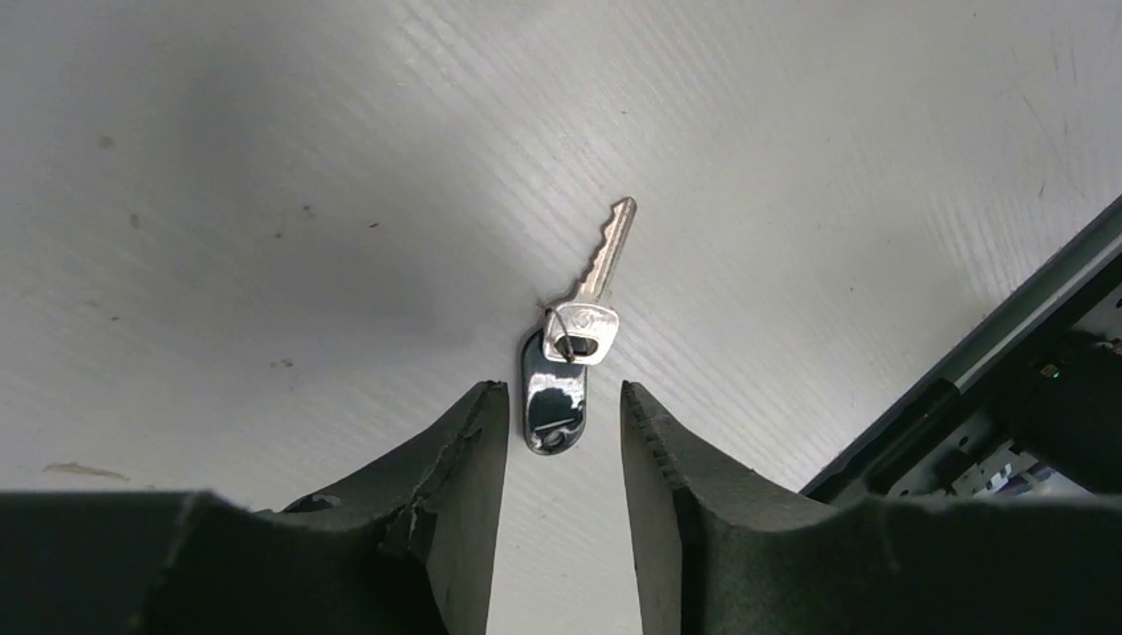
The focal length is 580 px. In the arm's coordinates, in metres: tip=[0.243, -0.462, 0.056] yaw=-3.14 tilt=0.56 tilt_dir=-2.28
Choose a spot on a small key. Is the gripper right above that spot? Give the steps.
Small key: pixel (582, 323)
Spot straight below the gripper: (530, 347)
Error right in the picture ≈ 0.016 m
Error up in the picture ≈ 0.006 m
Picture right, in the arm's axes = (cos(yaw), sin(yaw)) = (cos(-3.14), sin(-3.14)) = (-1.000, -0.002)
Picture up, in the arm's axes = (-sin(yaw), cos(yaw)) = (0.002, -1.000)
Move = error right × picture right + error up × picture up = 0.016 × (-1.000, -0.002) + 0.006 × (0.002, -1.000) = (-0.016, -0.006) m
Goal = tip + move = (0.243, -0.462) + (-0.016, -0.006) = (0.227, -0.468) m
Distance to move = √((-0.016)² + (-0.006)²) = 0.017 m
Lined up (within 0.02 m)? 0.017 < 0.02, so yes
